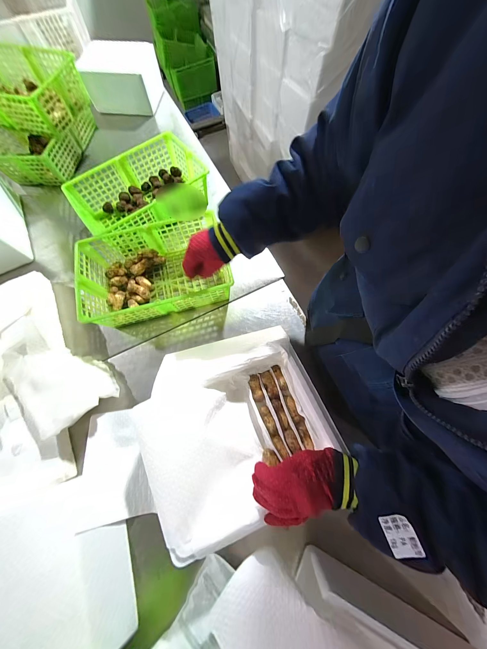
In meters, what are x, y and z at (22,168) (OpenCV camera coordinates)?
(-0.634, -0.449, 0.639)

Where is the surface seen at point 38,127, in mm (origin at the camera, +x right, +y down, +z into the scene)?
(-562, -542, 612)

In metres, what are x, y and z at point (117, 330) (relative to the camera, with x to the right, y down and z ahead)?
(-0.320, 0.016, 0.567)

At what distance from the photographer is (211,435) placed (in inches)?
14.72

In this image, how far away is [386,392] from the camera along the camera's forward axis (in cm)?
30.5

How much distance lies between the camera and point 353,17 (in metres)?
0.644

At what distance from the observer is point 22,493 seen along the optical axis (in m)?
0.412

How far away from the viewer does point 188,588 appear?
1.307ft

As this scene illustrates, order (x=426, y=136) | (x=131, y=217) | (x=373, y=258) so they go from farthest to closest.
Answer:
(x=131, y=217)
(x=373, y=258)
(x=426, y=136)

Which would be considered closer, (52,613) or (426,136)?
(426,136)

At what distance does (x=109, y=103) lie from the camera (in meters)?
0.782

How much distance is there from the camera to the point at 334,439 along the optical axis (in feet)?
1.151

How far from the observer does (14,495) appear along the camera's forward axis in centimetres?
41.0

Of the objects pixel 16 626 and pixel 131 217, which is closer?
pixel 16 626

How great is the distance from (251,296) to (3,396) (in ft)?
1.957

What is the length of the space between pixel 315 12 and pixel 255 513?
4.340 feet

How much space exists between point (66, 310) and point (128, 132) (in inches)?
26.98

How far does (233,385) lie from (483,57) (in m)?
0.423

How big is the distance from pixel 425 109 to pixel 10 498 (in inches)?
29.52

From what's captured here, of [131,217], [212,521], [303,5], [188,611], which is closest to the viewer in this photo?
[212,521]

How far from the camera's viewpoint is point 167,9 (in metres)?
1.284

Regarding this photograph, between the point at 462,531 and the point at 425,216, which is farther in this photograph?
the point at 462,531

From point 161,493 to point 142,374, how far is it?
0.256 metres
